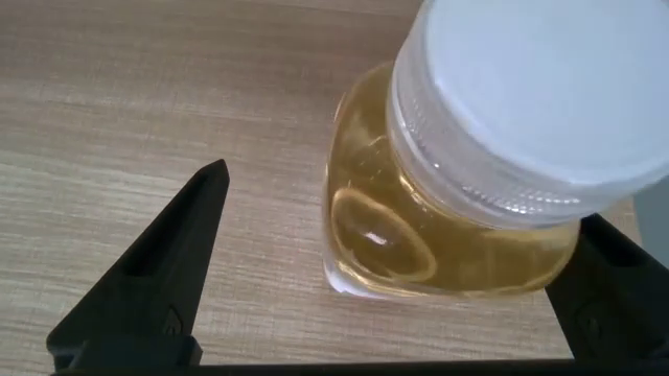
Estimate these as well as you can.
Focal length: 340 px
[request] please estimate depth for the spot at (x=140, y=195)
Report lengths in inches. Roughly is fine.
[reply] approximately 8 inches
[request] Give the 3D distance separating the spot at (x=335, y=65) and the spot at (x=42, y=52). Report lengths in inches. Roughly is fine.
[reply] approximately 8 inches
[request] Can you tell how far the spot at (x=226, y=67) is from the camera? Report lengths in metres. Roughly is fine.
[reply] approximately 0.24 metres
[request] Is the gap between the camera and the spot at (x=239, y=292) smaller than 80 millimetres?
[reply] no
